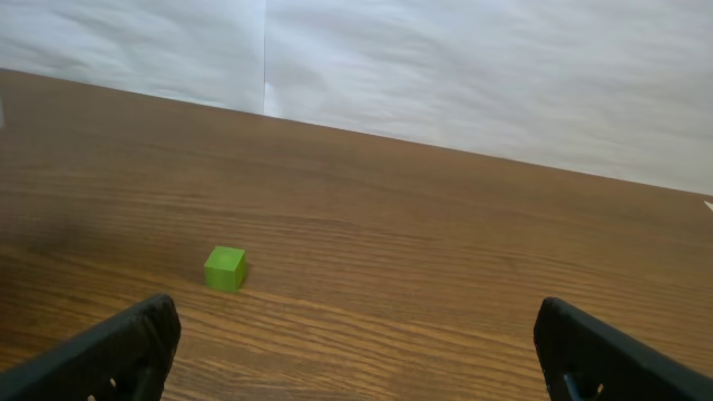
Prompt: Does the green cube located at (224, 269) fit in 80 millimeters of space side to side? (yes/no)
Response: yes

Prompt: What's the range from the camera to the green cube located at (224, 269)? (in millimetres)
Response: 303 millimeters

